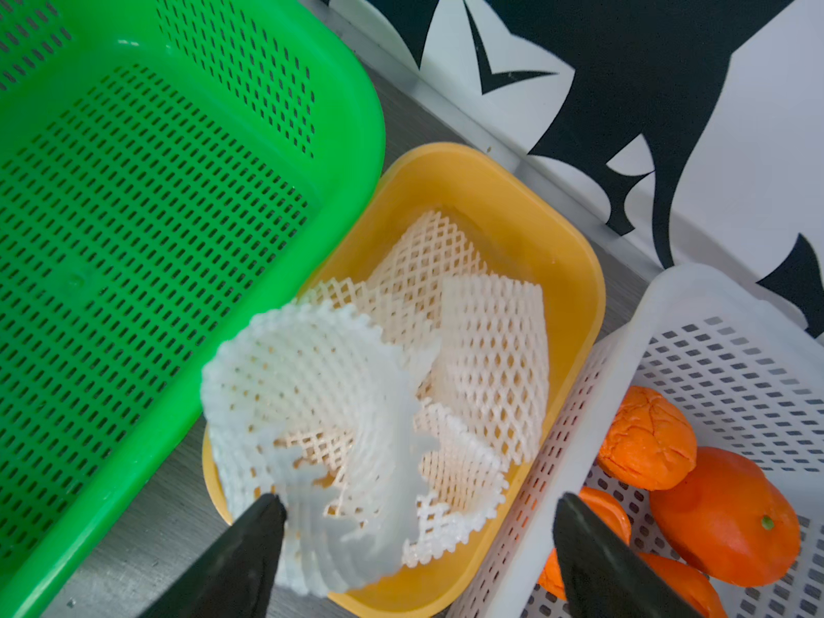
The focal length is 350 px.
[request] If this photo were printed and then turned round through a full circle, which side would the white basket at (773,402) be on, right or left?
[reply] right
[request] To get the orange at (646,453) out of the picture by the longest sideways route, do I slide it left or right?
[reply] left
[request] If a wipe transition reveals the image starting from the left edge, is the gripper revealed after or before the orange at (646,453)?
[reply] before
